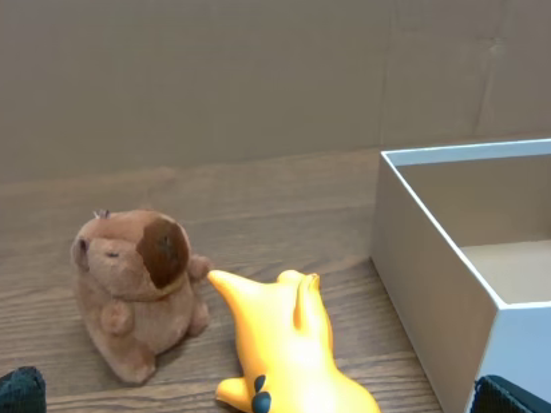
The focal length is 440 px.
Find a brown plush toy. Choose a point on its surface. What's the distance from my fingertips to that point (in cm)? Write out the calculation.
Where the fingertips would meet: at (257, 390), depth ≈ 9.5 cm
Brown plush toy: at (141, 270), depth ≈ 25.8 cm
Forward = object depth − fingertip depth = 25.8 − 9.5 = 16.3 cm
Right of the fingertips ≈ -7.1 cm
Down from the fingertips ≈ -1.4 cm
Straight-line distance = √(forward² + right² + down²) = √(16.3² + (-7.1)² + (-1.4)²) = 17.8 cm
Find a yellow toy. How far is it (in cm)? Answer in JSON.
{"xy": [316, 410], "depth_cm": 20.0}
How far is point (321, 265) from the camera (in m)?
0.398
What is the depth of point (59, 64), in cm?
51.4
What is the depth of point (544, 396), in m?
0.229
